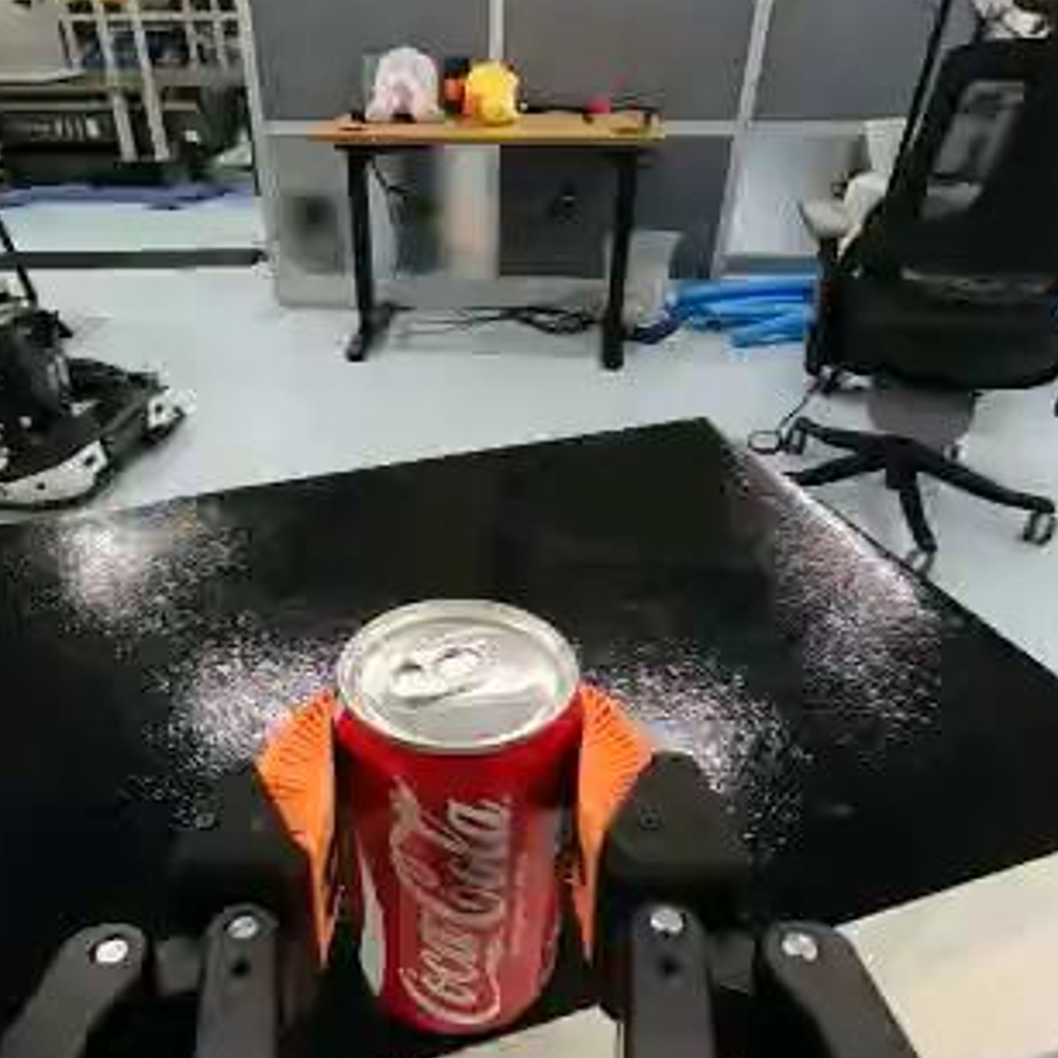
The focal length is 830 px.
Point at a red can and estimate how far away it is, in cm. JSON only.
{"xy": [460, 690], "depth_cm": 18.0}
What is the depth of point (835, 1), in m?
2.54
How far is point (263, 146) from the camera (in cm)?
300.3
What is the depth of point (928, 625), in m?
0.37
